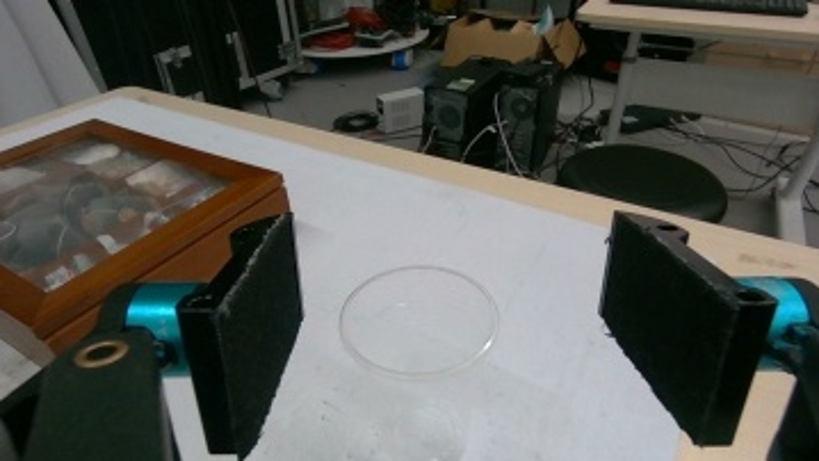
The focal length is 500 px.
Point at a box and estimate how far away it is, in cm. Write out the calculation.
Location: (484, 35)
Opposite edges: (448, 38), (580, 40)
Size in pixels = sqrt((580 - 448)^2 + (40 - 38)^2) = 132 px
Physical size ≈ 67.8 cm
Depth = focal length * physical size / size in pixels = 500 * 67.8 / 132 = 256.8 cm
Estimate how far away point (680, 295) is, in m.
0.08
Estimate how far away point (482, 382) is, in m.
0.31
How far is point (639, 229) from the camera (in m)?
0.10
